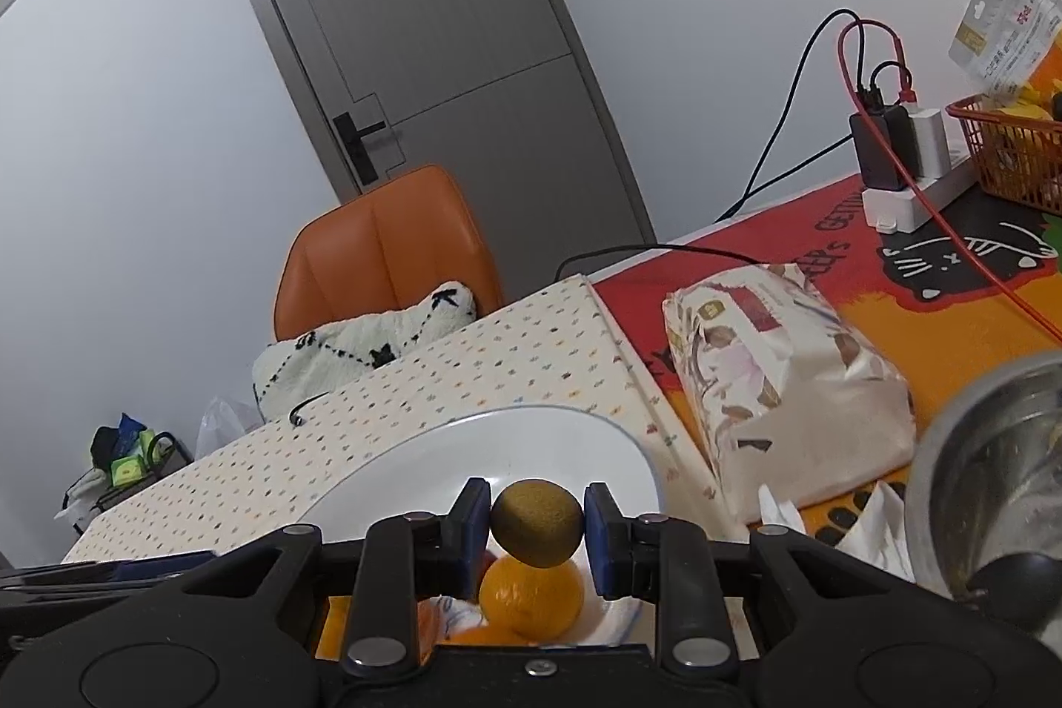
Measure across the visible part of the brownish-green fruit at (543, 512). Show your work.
True span ≈ 2.0 cm
Edges: (515, 557), (560, 487)
Span in pixels = √((560 − 515)² + (557 − 487)²) = 83 px
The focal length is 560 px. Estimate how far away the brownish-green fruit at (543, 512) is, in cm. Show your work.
Depth = focal length × true span / span in pixels = 560 × 2.0 / 83 = 13.5 cm
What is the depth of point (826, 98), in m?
0.686
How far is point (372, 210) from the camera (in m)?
0.968
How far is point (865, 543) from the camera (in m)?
0.159
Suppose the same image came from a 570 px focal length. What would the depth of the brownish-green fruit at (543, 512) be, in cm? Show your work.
Depth = focal length × true span / span in pixels = 570 × 2.0 / 83 = 13.7 cm
